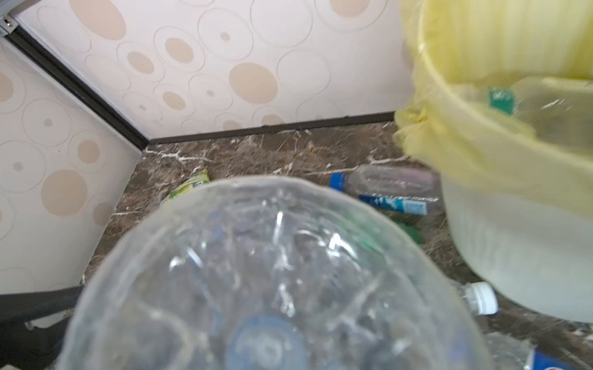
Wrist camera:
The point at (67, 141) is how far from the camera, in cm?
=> ~68.3cm.
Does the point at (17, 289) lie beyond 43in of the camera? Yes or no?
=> No.
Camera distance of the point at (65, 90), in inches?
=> ~26.2in.
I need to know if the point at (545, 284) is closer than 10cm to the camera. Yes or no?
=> No.
